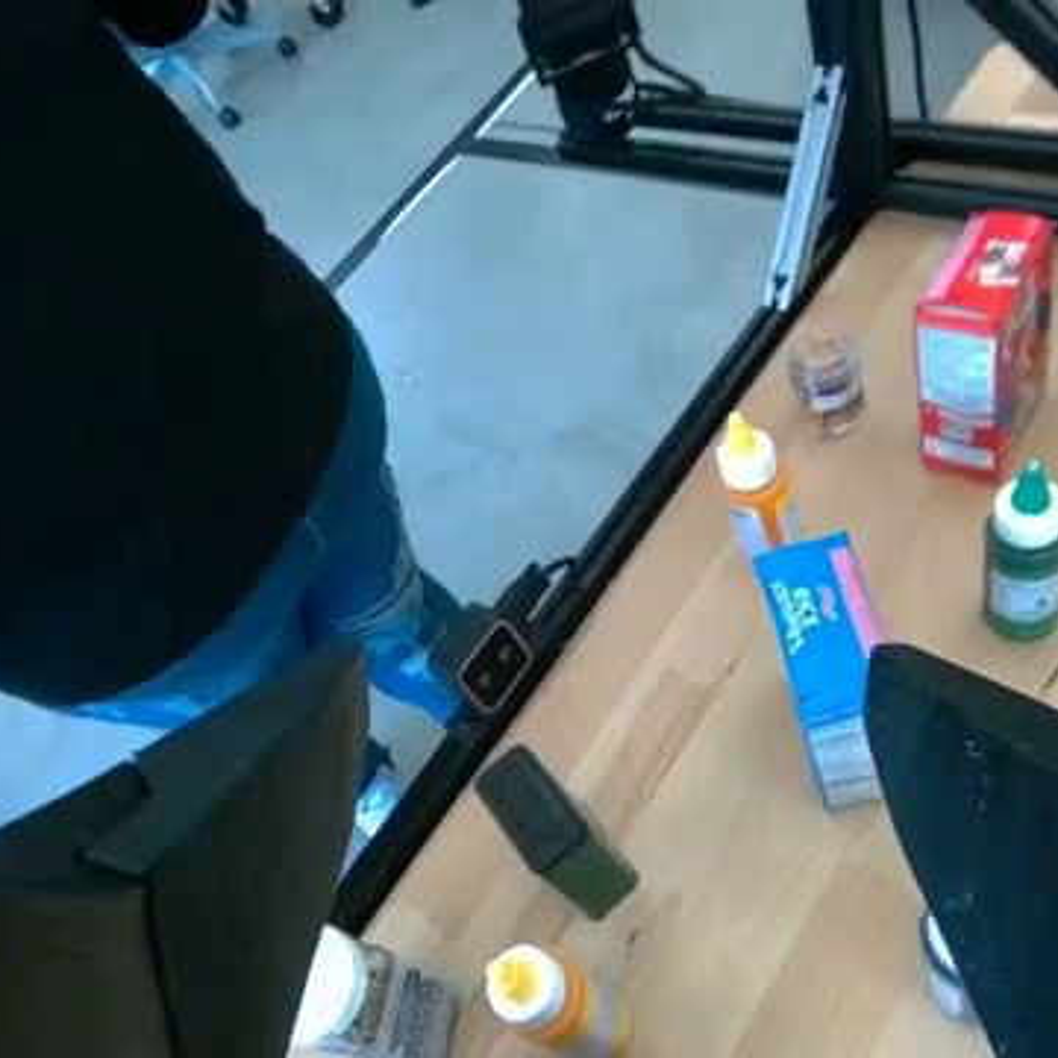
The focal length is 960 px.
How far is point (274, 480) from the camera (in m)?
0.67
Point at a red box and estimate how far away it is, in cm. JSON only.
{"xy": [983, 312], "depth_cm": 43.3}
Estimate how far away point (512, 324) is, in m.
2.10
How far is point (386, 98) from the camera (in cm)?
295.3
